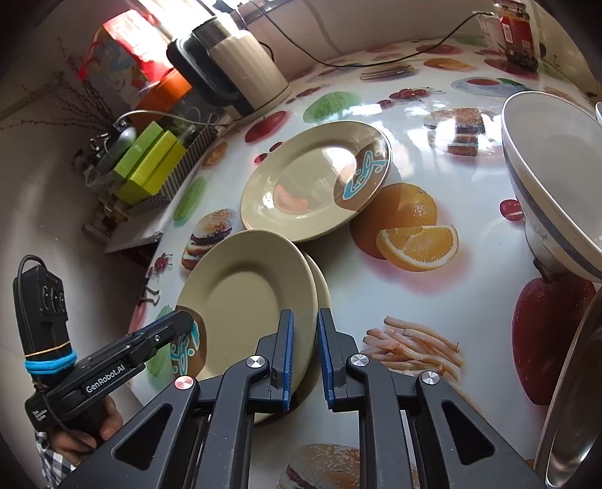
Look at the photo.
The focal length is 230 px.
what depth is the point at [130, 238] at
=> about 51.1 centimeters
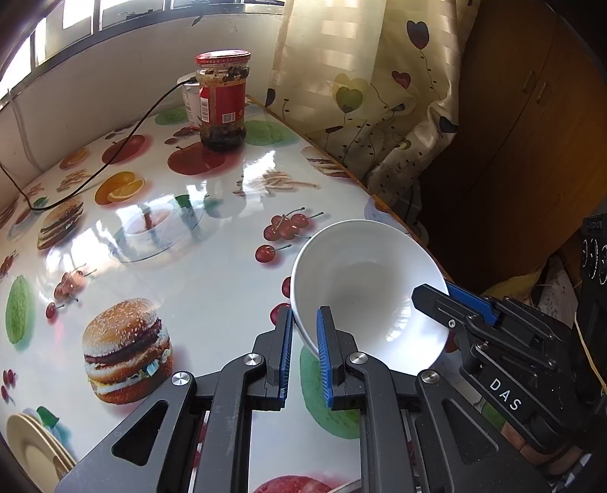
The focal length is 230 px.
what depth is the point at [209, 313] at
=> about 16.9 centimeters
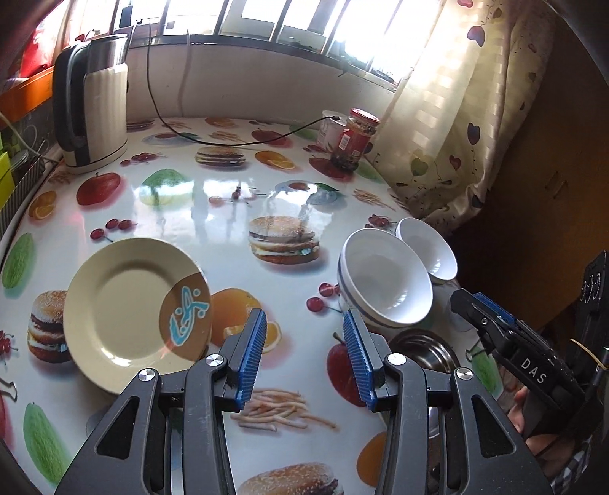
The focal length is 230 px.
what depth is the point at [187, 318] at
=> about 17.3 centimeters
